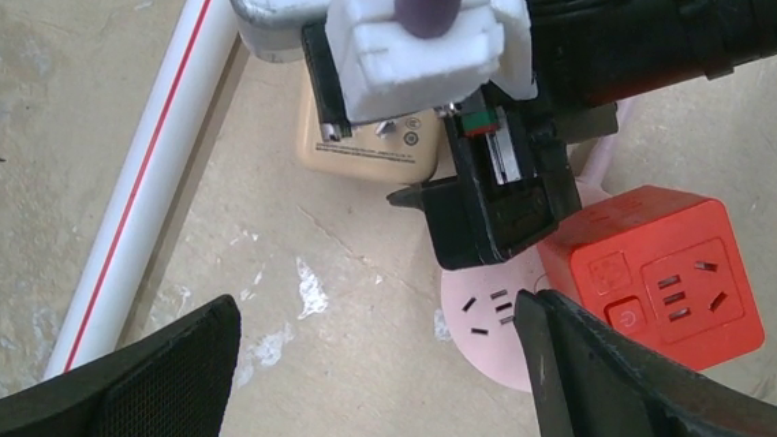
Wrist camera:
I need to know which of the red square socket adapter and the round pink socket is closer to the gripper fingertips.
The red square socket adapter
